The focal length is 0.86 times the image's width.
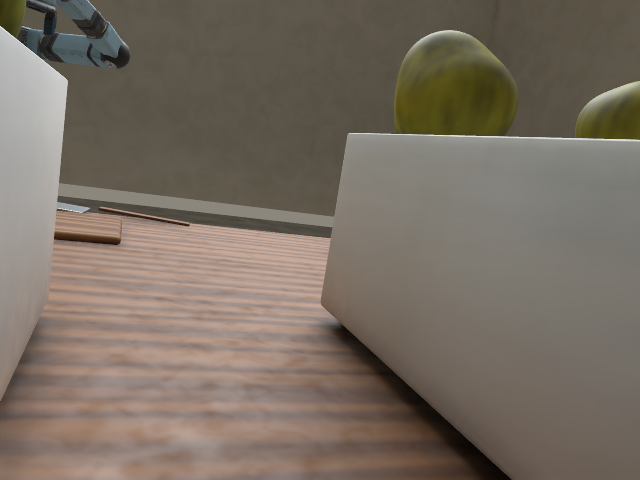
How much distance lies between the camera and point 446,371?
0.49 m

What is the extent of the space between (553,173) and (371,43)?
9633mm

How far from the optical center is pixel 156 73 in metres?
8.40

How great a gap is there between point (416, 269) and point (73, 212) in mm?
1067

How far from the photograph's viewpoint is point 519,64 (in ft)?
30.53

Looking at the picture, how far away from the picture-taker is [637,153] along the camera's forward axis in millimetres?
329

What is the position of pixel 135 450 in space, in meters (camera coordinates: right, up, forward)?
(-0.134, -0.153, 0.403)

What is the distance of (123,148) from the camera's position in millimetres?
8454

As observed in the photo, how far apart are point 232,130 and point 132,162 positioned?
1.64m

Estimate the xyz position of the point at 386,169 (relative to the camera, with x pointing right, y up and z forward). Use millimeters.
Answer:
(77, 82, 641)

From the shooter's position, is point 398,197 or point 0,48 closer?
point 0,48

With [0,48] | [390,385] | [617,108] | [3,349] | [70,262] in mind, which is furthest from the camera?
[70,262]

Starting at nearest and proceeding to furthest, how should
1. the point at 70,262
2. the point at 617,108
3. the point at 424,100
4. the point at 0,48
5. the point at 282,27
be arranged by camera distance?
the point at 0,48
the point at 424,100
the point at 617,108
the point at 70,262
the point at 282,27

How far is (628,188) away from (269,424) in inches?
12.91

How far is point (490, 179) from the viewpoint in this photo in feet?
1.50

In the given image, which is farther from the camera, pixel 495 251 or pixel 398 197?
pixel 398 197

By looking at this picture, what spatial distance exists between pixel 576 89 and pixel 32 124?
29.103 feet

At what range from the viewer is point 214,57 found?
8.63 metres

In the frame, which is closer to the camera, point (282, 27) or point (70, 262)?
point (70, 262)

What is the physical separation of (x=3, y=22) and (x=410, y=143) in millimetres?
397

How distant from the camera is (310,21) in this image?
9009 mm

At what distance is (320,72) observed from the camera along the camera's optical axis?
30.257 feet

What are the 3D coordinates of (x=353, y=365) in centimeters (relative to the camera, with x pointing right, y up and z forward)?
(3.9, -14.6, 64.2)
